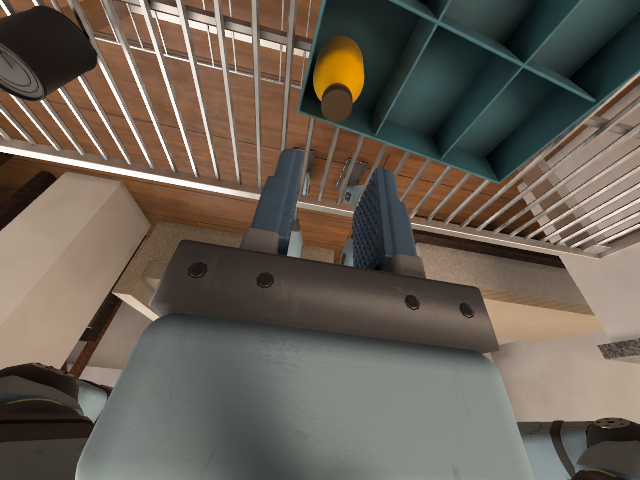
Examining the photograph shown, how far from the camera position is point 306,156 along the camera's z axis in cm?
33.9

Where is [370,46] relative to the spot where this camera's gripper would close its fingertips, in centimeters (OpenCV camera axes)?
(4.3, -16.1, 9.9)

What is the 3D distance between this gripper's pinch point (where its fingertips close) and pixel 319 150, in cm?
124.6

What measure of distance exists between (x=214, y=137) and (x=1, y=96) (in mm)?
1049

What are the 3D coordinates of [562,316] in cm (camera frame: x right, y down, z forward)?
(160.1, 50.5, 152.3)

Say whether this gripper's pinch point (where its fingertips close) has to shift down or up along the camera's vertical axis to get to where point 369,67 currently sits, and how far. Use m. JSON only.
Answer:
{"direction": "up", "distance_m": 0.151}

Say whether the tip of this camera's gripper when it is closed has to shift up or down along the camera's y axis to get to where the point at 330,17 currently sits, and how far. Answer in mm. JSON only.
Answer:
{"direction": "up", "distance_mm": 175}

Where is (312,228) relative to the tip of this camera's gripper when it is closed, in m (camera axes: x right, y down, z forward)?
(-0.067, -0.064, 1.735)

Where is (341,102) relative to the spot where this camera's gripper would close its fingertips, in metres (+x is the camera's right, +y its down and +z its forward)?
(0.011, -0.081, 0.057)

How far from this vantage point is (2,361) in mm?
1067

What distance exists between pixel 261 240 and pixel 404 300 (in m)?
0.048

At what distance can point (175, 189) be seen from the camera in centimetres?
161.6

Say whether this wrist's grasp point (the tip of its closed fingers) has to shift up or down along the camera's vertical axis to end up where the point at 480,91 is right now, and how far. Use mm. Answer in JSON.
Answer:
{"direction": "up", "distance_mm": 120}

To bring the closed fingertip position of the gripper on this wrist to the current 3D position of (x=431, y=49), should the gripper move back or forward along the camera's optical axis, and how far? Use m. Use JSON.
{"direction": "forward", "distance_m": 0.098}

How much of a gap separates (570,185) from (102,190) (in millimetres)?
2669

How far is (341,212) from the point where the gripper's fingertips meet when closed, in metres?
0.289

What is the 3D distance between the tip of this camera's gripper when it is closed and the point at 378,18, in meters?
0.197

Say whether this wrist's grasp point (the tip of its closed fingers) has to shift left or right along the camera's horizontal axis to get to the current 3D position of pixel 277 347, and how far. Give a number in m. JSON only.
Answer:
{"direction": "left", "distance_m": 0.016}

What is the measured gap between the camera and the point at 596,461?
0.327 meters

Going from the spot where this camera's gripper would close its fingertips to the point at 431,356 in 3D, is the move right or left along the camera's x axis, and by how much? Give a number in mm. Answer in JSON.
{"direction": "right", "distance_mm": 23}
